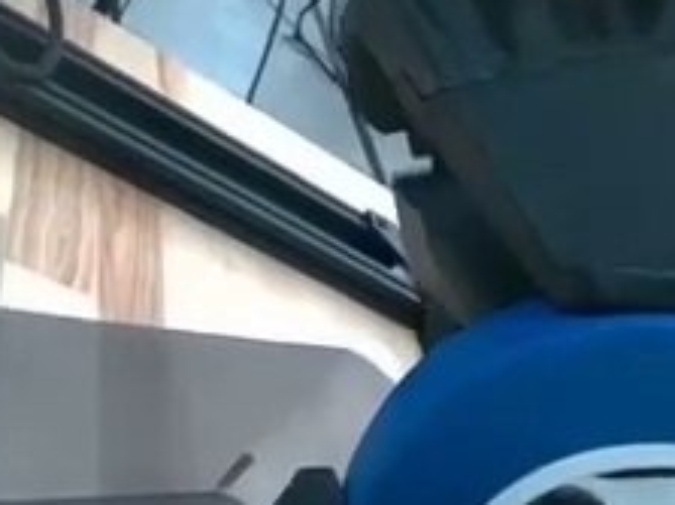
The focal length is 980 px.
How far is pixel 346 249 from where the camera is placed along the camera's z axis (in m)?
0.583

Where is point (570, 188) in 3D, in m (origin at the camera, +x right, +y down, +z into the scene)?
(0.023, -0.006, 0.100)

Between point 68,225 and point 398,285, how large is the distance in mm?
222

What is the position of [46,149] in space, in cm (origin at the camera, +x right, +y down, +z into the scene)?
(-14.3, -5.0, 48.4)

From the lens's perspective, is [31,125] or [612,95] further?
[31,125]

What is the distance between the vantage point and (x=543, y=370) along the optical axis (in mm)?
85

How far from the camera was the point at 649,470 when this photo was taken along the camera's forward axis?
3.55 inches

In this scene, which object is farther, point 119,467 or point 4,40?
point 4,40

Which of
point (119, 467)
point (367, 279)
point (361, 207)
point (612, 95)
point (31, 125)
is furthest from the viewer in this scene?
point (361, 207)

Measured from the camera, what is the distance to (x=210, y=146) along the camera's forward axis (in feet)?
1.869

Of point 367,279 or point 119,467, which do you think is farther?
point 367,279

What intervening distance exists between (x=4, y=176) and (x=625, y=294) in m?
0.394

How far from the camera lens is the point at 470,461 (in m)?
0.086

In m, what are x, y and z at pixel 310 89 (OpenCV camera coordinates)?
(-0.103, -0.586, 3.656)

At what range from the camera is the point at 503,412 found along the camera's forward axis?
0.085 meters

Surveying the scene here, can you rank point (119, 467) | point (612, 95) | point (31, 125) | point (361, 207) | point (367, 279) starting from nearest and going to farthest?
point (612, 95)
point (119, 467)
point (31, 125)
point (367, 279)
point (361, 207)

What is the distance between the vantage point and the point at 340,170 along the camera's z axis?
0.695m

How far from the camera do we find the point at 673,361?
85 mm

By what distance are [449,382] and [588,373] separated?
0.040ft

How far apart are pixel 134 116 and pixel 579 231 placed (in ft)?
1.559

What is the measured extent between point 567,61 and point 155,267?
37.9 centimetres

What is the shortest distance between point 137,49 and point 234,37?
3032 mm

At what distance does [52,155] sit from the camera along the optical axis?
1.580ft
